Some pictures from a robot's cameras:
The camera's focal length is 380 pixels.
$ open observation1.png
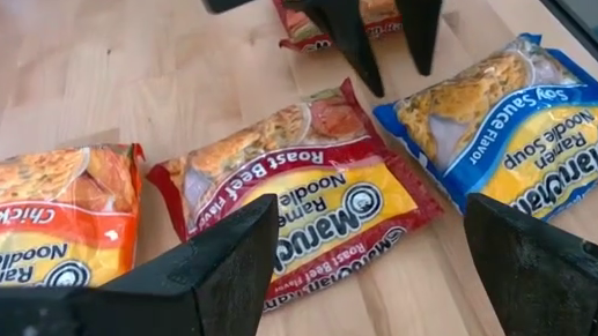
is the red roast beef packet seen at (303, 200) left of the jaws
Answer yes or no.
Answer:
Yes
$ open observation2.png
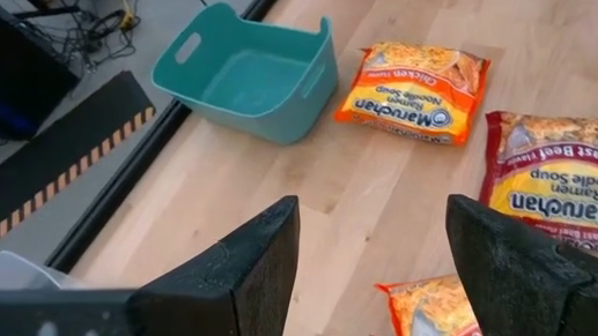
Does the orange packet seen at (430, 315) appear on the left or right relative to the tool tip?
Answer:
Right
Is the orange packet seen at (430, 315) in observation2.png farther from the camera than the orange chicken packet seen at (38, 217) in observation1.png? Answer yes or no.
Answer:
Yes
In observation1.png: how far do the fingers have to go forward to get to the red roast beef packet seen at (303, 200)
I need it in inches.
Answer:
3.5 in
